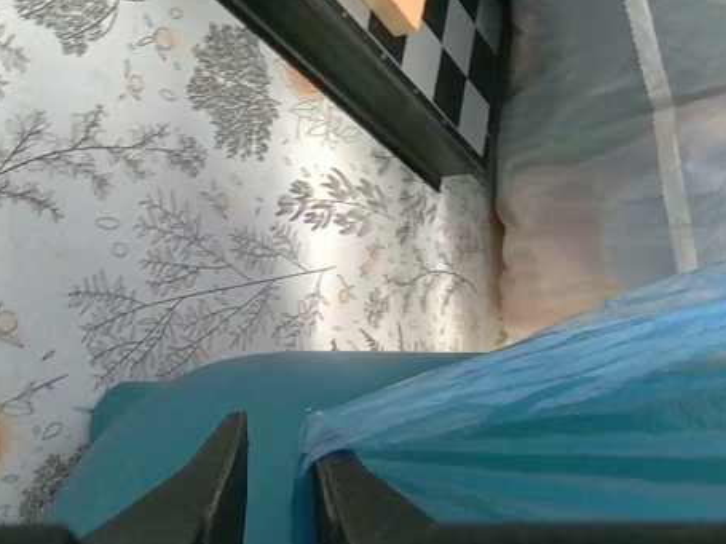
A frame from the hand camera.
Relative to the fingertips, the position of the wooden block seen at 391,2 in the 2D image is higher.
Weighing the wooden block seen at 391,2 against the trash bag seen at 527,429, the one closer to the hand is the trash bag.
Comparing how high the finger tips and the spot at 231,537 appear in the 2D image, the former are higher.
